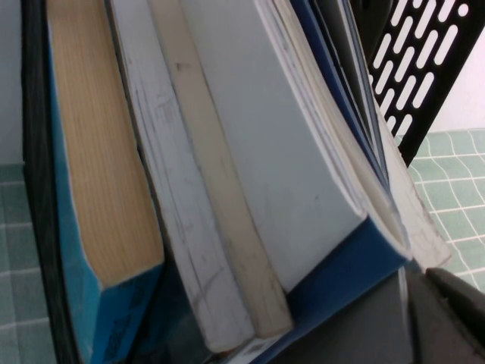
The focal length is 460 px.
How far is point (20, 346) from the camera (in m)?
0.34
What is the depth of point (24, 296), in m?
0.37
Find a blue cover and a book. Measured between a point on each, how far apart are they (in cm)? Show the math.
Blue cover: pixel (107, 315), depth ≈ 16.2 cm
Book: pixel (206, 215), depth ≈ 15.6 cm
Offset across the image ≈ 4.9 cm
Depth offset = 16.2 − 15.6 = 0.6 cm
Distance = √(offset across the image² + depth offset²) = √(4.9² + 0.6²) = 4.9 cm
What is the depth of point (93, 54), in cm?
18.8
